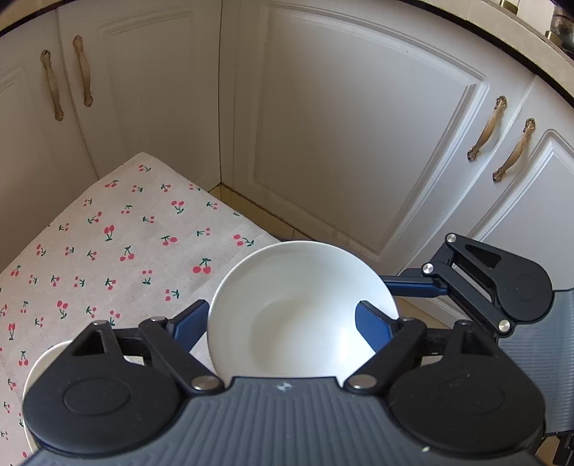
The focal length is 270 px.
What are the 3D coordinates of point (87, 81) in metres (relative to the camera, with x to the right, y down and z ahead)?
(-0.342, -0.277, 0.304)

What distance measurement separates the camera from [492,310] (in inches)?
4.39

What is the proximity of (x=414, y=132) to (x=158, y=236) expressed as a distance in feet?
1.485

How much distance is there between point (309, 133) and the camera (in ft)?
1.871

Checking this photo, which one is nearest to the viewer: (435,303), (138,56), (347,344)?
(347,344)

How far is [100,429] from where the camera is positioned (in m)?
0.036

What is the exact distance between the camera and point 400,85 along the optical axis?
380mm

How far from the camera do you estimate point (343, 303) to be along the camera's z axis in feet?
0.535

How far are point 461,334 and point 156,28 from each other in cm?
61.1

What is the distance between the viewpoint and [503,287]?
0.374 feet

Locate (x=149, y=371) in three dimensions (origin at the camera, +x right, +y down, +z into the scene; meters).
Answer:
(-0.036, 0.035, 0.059)

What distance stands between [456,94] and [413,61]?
0.091 metres

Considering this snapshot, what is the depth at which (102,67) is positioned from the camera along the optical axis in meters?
0.316

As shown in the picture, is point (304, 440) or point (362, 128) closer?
point (304, 440)

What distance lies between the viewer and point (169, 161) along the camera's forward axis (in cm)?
63.2

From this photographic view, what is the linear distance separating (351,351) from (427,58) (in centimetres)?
44.7

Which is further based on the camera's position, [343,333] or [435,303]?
[435,303]

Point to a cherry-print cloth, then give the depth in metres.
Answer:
(108, 244), 0.208 metres
